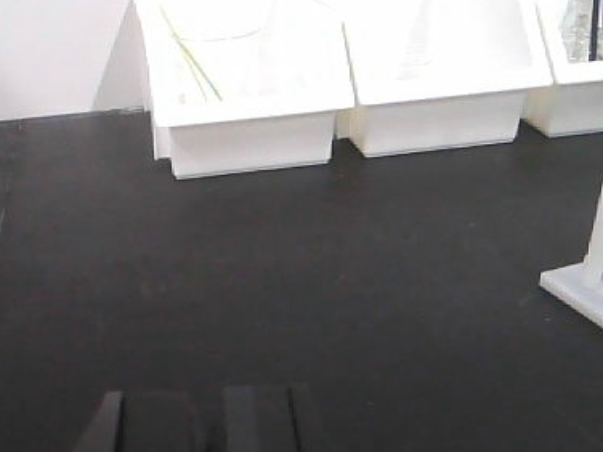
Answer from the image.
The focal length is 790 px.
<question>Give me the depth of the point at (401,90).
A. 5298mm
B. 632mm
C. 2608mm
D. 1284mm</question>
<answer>B.</answer>
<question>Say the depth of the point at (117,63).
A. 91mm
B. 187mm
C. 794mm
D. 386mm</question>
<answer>C.</answer>
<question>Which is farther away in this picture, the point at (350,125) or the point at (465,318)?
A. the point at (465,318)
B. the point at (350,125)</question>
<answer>B.</answer>
